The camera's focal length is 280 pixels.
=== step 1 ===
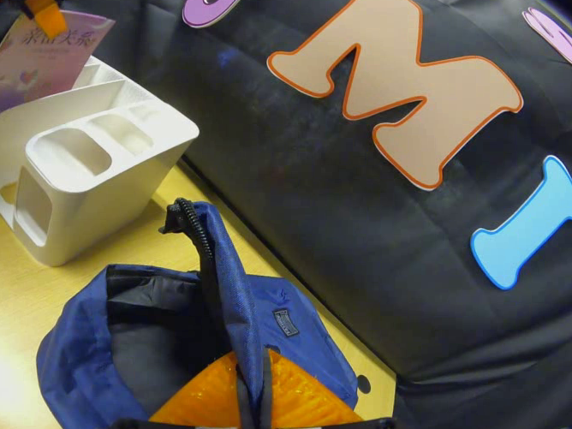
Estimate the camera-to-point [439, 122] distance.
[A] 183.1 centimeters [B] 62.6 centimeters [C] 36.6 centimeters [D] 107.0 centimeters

C

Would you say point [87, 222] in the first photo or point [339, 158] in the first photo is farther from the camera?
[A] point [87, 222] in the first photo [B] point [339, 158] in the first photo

B

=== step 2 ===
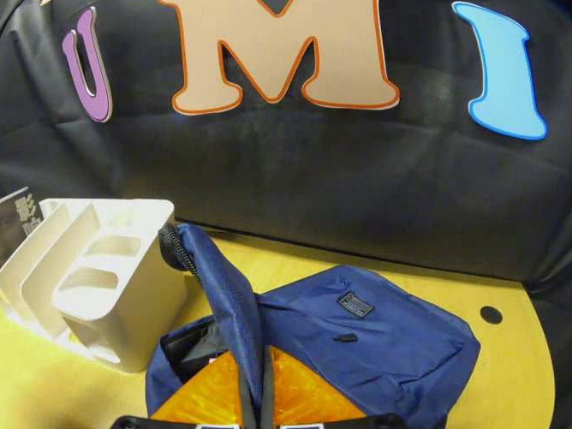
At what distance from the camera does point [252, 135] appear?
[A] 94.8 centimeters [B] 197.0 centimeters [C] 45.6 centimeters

C

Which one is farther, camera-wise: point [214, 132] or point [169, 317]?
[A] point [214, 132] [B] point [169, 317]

A

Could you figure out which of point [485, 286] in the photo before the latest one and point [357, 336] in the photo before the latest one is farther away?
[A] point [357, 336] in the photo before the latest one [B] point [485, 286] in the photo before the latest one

A

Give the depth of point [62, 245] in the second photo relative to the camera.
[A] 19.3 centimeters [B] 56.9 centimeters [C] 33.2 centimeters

C

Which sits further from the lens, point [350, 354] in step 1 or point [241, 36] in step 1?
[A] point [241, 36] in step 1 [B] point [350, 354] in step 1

B

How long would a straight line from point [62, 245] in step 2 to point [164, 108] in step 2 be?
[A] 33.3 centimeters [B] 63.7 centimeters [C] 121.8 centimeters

A

